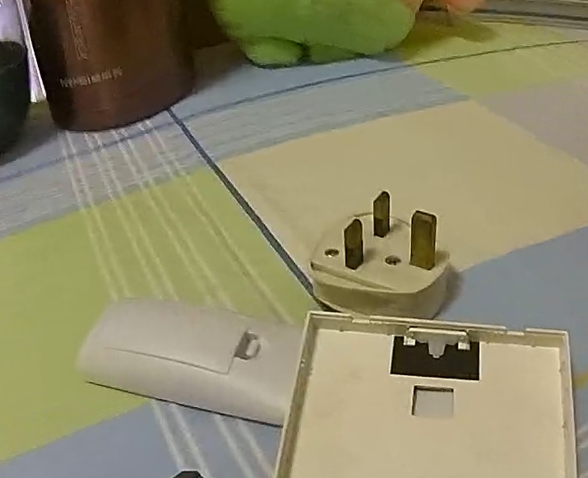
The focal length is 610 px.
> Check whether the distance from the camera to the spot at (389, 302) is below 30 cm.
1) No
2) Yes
2
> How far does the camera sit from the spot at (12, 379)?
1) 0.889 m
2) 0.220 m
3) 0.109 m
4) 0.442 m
2
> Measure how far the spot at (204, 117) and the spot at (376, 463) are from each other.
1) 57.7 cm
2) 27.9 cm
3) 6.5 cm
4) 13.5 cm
2
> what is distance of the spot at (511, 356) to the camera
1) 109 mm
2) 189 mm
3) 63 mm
2
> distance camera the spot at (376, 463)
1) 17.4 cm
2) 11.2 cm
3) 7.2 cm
1
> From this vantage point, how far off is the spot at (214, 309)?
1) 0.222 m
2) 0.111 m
1
